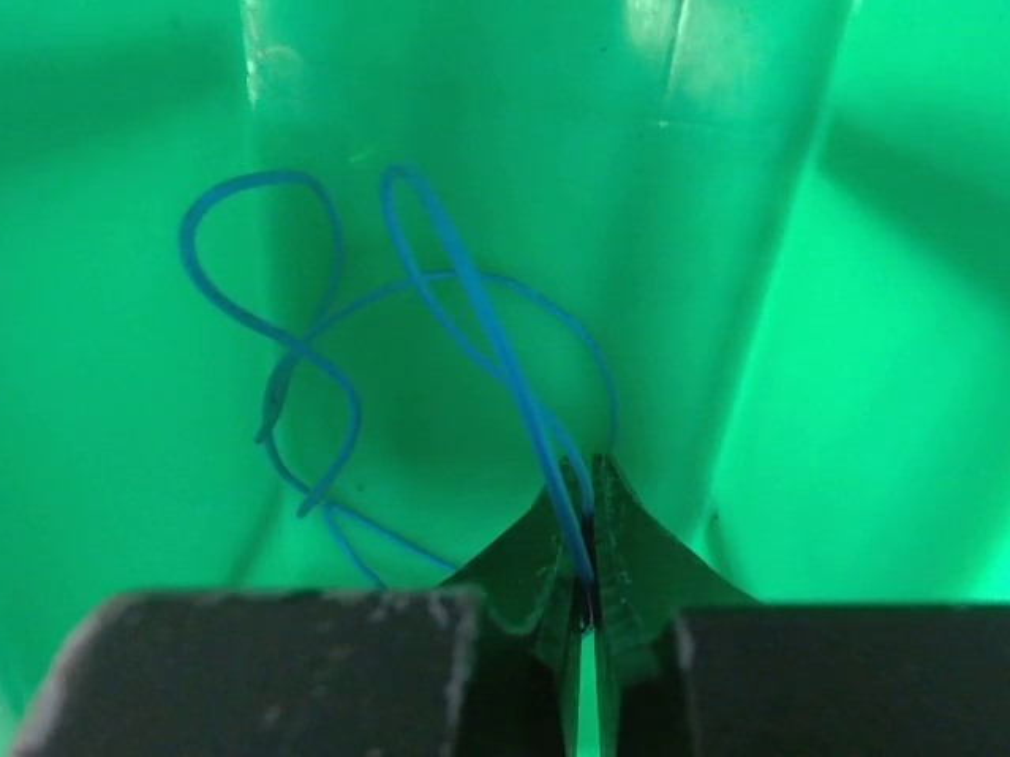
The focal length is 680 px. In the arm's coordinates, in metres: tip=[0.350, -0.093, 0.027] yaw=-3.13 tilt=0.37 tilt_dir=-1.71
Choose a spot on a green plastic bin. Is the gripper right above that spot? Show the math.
Green plastic bin: at (871, 255)
Where the gripper would land: (578, 445)
Error right in the image ≈ 0.046 m
Error up in the image ≈ 0.052 m
Image right, in the arm's axes = (cos(yaw), sin(yaw)) = (cos(-3.13), sin(-3.13)) = (-1.000, -0.012)
Image up, in the arm's axes = (-sin(yaw), cos(yaw)) = (0.012, -1.000)
Move = error right × image right + error up × image up = 0.046 × (-1.000, -0.012) + 0.052 × (0.012, -1.000) = (-0.045, -0.053) m
Goal = tip + move = (0.350, -0.093) + (-0.045, -0.053) = (0.305, -0.146) m
Distance to move = √((-0.045)² + (-0.053)²) = 0.070 m
Lined up (within 0.02 m)? 0.070 ≥ 0.02, so no
